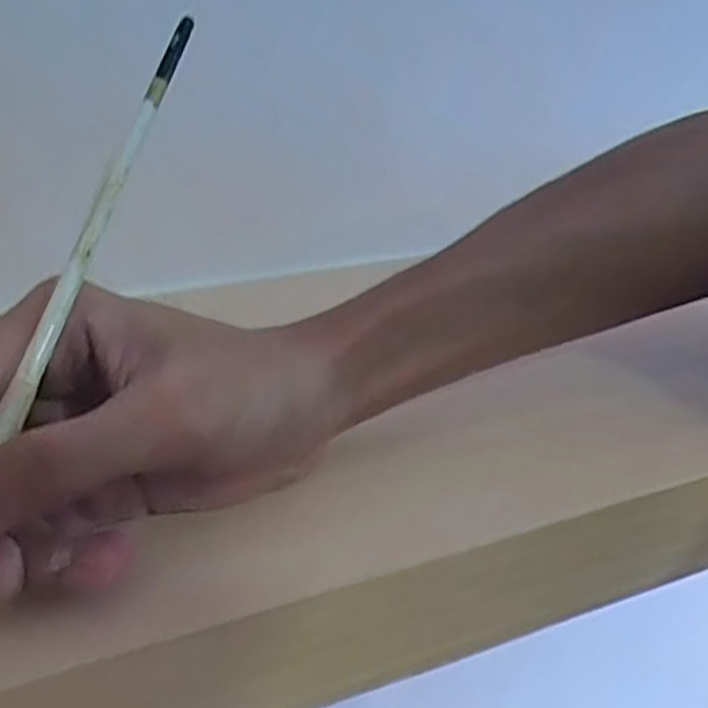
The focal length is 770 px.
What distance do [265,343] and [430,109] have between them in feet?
0.811

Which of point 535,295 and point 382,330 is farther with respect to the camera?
point 535,295

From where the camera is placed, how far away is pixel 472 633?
23.5cm

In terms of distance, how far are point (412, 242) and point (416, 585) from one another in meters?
0.385

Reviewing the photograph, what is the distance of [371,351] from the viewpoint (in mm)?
266

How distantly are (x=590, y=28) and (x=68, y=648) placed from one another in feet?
0.964

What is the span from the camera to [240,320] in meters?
0.527

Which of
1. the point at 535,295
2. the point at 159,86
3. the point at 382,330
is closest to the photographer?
the point at 159,86

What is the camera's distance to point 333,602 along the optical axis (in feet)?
0.693

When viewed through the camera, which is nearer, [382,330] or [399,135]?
[382,330]

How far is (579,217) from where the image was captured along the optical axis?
29.5cm

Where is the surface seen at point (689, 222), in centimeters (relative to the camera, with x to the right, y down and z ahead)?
(12.7, -5.0, 29.9)

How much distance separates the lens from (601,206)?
29.7 centimetres

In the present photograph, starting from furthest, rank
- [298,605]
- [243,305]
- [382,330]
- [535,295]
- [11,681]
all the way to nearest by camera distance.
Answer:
[243,305]
[535,295]
[382,330]
[298,605]
[11,681]

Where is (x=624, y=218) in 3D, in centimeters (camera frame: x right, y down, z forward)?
(10.1, -5.1, 29.4)

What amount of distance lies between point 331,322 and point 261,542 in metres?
0.079

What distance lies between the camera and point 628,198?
0.975 ft

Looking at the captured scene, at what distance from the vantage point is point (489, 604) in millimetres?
236

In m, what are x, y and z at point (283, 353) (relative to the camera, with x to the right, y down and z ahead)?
(-0.022, 0.000, 0.239)

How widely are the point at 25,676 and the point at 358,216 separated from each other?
0.409 m

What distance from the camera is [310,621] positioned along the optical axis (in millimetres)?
210

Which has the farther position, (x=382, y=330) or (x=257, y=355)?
(x=382, y=330)

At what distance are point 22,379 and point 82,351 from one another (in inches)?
0.81
